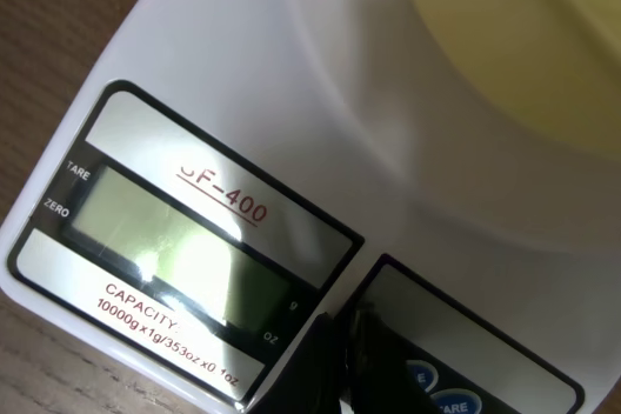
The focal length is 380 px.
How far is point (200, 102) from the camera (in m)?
0.085
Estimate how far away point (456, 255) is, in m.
0.093
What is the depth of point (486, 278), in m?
0.094
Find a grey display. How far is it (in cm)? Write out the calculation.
Location: (179, 236)
Edge pixels: (85, 201), (268, 318)
Apparent size = √((268 - 85)² + (318 - 201)²) = 217 px
True size ≈ 5.1 cm
Distance from the camera = focal length × true size / apparent size = 380 × 5.1 / 217 = 8.9 cm
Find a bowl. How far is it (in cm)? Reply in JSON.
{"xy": [579, 73], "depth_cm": 8.5}
